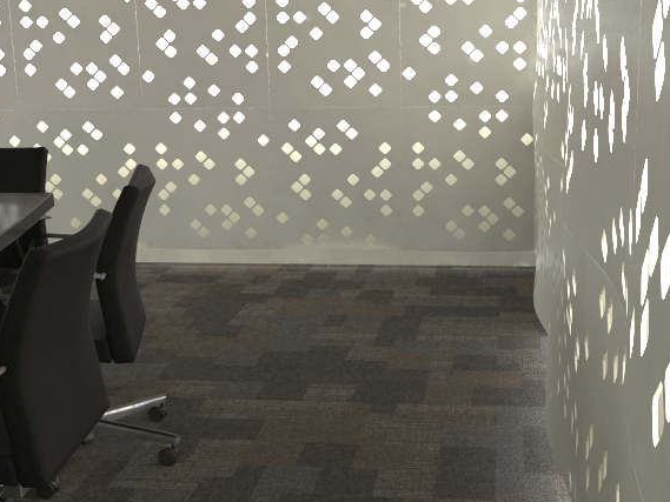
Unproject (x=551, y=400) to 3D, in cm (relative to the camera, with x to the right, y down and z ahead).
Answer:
(53, 37, 255)

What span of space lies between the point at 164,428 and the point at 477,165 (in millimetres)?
2182

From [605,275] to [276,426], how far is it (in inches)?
64.8

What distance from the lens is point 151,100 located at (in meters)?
4.83

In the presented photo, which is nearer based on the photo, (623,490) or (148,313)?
(623,490)

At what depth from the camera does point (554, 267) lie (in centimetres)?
281

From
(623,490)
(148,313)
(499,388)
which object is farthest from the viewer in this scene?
(148,313)

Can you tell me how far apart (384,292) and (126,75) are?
1557 millimetres

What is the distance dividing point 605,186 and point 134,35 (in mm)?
3644

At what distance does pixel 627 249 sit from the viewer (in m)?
1.21

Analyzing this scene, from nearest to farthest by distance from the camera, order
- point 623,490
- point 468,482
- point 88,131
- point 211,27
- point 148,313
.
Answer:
1. point 623,490
2. point 468,482
3. point 148,313
4. point 211,27
5. point 88,131

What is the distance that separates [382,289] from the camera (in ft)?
14.8

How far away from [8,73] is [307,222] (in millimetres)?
1546

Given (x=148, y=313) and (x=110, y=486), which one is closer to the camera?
(x=110, y=486)

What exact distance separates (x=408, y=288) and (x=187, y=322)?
3.25 feet

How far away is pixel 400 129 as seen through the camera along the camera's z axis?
15.3 ft

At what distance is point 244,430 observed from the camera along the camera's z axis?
2.98 meters

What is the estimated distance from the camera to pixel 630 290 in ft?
3.55

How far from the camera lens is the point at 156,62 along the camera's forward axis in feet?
15.7

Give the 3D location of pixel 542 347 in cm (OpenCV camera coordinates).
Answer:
(73, 34, 364)

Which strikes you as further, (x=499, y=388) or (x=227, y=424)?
(x=499, y=388)

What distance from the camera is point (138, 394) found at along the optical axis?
3302 millimetres

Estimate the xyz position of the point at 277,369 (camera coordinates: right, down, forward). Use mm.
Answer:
(-192, 398, 3495)
